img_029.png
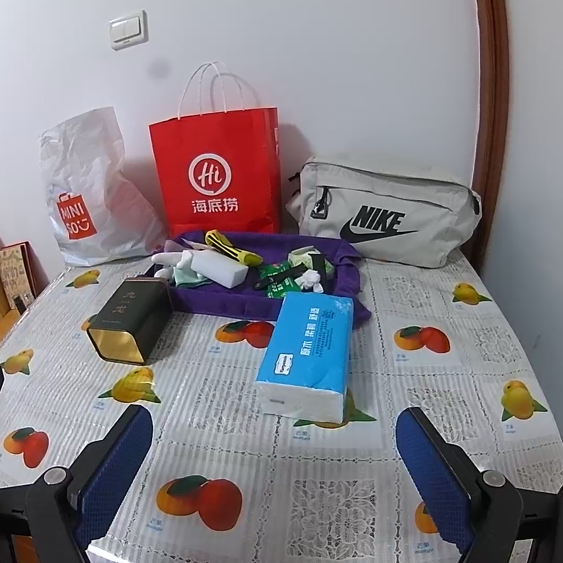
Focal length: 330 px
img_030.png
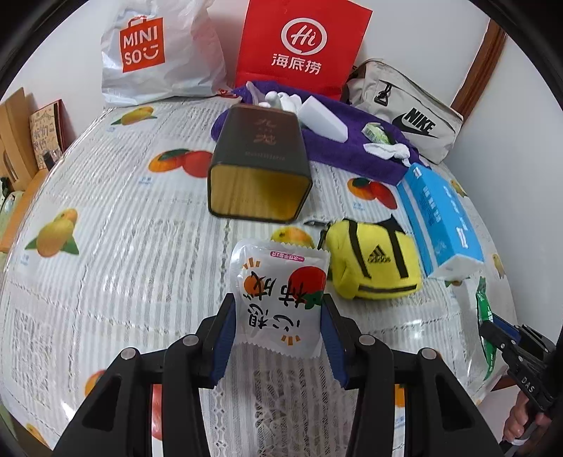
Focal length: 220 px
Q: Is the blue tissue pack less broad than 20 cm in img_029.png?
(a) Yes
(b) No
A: a
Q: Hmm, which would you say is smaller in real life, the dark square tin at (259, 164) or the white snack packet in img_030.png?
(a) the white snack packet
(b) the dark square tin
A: a
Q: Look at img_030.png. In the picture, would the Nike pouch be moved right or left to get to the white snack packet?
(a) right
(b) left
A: b
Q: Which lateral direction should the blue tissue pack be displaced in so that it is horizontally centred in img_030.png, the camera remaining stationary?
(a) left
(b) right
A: a
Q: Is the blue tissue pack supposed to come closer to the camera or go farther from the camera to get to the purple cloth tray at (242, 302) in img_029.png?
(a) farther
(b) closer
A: a
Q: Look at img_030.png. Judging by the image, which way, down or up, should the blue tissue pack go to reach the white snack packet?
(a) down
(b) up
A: a
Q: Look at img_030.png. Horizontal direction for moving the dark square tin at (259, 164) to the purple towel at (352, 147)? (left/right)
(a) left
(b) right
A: b
